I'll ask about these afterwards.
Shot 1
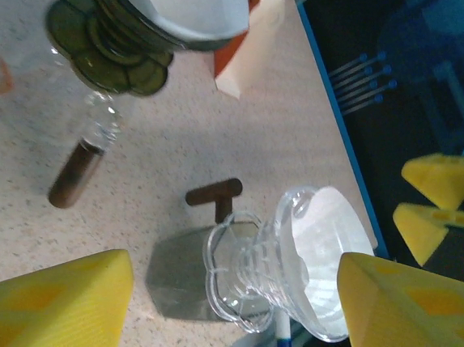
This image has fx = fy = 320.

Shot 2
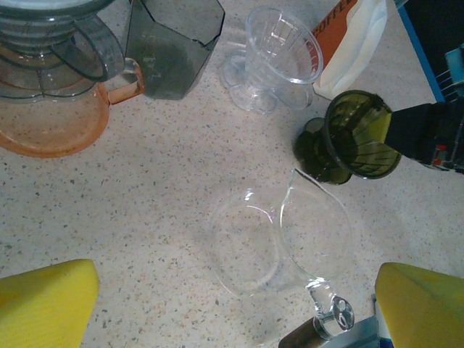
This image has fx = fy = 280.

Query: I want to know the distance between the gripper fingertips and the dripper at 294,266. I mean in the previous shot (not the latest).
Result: The gap between the jaw tips and the dripper at 294,266 is about 107mm.
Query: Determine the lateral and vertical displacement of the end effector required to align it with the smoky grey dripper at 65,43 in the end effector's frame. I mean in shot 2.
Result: In the plane perpendicular to the gripper's axis, the tool must move to align with the smoky grey dripper at 65,43 by 102mm left and 66mm up.
